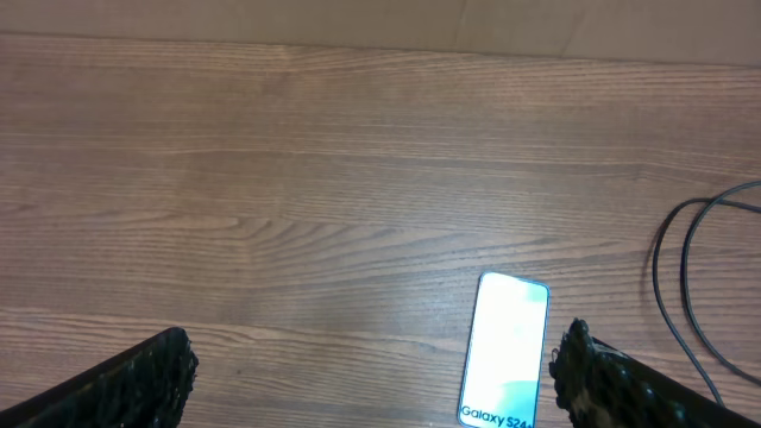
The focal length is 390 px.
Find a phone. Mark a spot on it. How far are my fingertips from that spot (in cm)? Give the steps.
Where the fingertips would meet: at (377, 351), depth ≈ 9.5 cm
Phone: at (503, 364), depth ≈ 40.0 cm
Ahead = object depth - fingertip depth = 40.0 - 9.5 = 30.5 cm
Right of the fingertips ≈ 12.7 cm
Down from the fingertips ≈ 12.2 cm
Distance = sqrt(ahead^2 + right^2 + down^2) = sqrt(30.5^2 + 12.7^2 + 12.2^2) = 35.2 cm
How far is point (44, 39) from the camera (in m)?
0.545
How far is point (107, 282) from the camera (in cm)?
43.7
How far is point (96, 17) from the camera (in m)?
0.515
